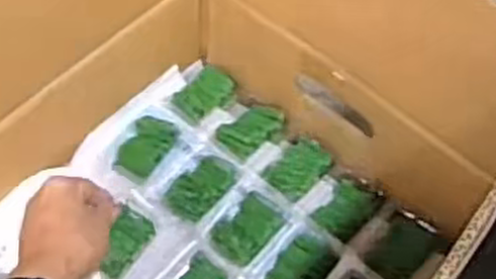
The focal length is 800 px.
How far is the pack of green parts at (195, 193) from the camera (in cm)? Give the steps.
Endpoints: (173, 214), (225, 161)
Actual span ≈ 6.7 cm
Apparent span = √((225 - 173)² + (214 - 161)²) = 74 px
Depth = focal length · actual span / apparent span = 800 · 6.7 / 74 = 72.4 cm
